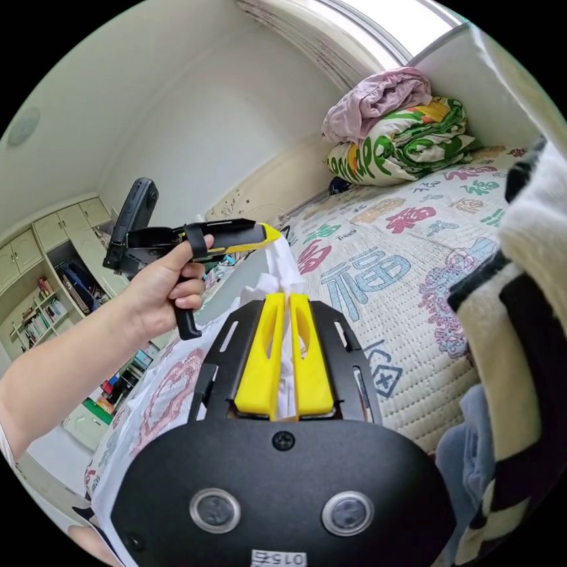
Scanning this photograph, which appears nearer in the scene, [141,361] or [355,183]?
[355,183]

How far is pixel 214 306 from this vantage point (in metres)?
0.895

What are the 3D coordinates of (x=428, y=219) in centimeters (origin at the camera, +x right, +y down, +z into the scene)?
(35.4, -16.5, 36.2)

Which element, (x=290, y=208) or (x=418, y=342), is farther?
(x=290, y=208)

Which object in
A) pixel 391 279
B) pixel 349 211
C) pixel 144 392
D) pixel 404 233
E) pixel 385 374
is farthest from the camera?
pixel 349 211

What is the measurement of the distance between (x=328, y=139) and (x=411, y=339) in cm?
185.7

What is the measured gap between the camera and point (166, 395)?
397 millimetres

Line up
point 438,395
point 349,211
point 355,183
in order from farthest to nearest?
point 355,183 > point 349,211 > point 438,395

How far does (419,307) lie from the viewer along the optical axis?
8.24 inches

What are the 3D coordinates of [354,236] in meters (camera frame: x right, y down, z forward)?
(0.220, -0.151, 0.551)

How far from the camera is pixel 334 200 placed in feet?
4.562

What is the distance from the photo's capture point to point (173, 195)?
7.814ft

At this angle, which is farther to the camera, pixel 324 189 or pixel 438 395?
pixel 324 189

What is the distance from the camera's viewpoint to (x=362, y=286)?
324mm

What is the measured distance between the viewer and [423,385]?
0.133 meters

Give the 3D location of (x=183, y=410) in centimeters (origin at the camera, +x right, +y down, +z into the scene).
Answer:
(-21.2, 25.8, 29.9)

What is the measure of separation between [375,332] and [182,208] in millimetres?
3026

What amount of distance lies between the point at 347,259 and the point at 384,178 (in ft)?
2.344

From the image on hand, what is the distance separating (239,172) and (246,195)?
32.6 cm

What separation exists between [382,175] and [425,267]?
0.814 metres

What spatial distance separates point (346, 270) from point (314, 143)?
7.311 ft

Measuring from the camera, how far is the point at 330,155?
1.494 m

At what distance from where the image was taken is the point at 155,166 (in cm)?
215.5
